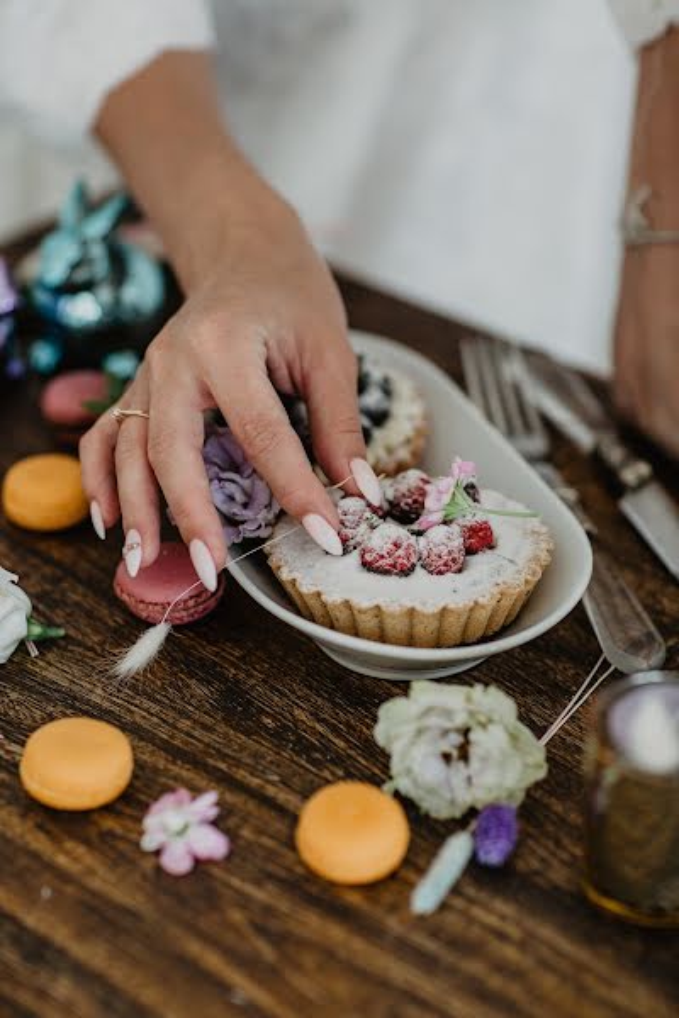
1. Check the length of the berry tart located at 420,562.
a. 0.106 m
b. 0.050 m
a
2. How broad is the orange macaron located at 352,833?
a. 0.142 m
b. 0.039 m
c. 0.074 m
b
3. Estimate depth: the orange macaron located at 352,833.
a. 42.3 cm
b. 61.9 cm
b
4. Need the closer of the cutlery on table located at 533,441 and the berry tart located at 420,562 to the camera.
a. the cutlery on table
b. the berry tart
b
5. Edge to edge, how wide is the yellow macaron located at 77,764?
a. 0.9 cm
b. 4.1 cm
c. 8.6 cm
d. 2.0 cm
b
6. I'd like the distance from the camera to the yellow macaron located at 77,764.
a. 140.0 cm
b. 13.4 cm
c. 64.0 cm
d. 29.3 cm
c
